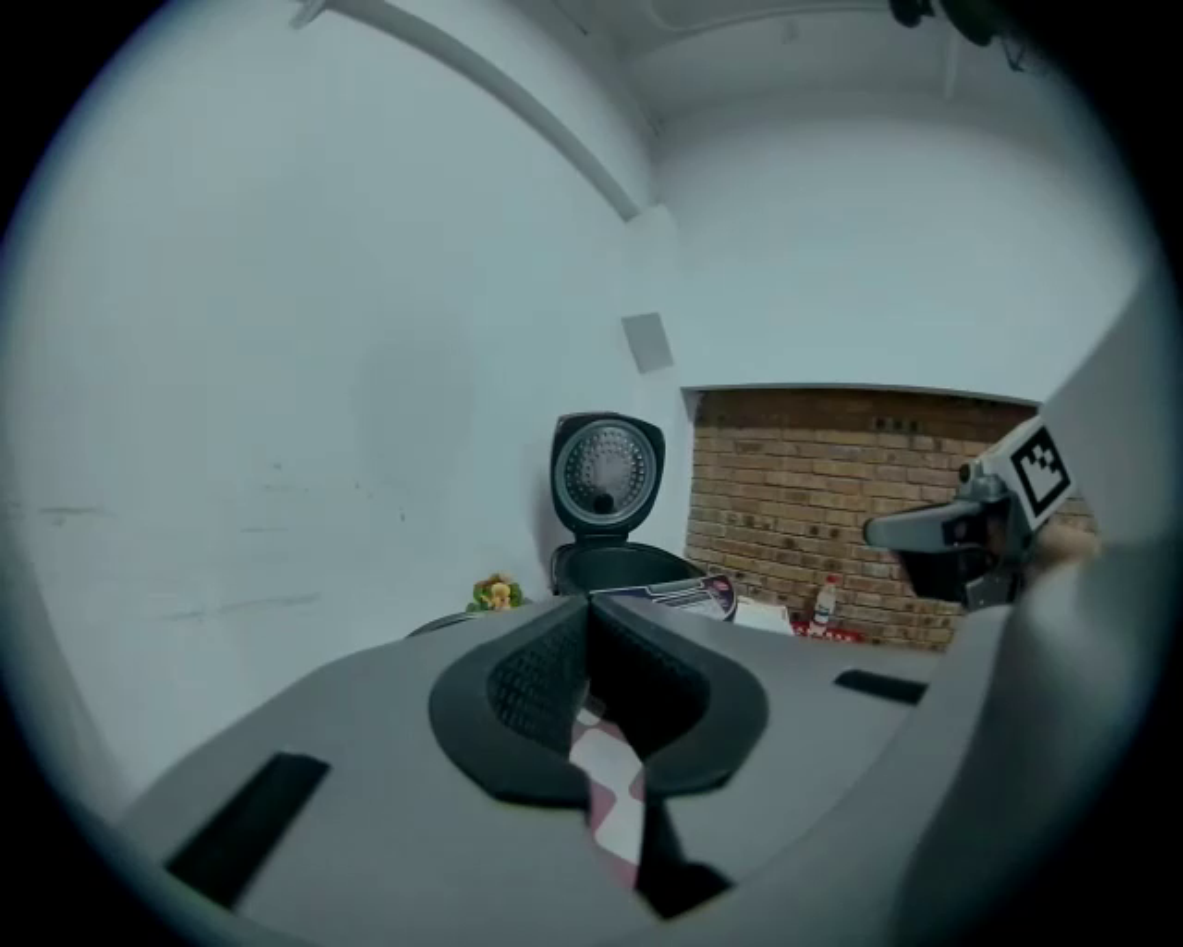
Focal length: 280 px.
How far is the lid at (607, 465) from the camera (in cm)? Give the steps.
True size ~ 26.9 cm
Endpoints: (607, 413), (607, 535)
Size in the image = 535 - 413 = 122 px
Distance from the camera = focal length * true size / size in the image = 280 * 26.9 / 122 = 61.7 cm
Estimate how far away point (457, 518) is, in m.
0.521
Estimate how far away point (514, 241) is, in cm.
54.9
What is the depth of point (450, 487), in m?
0.505
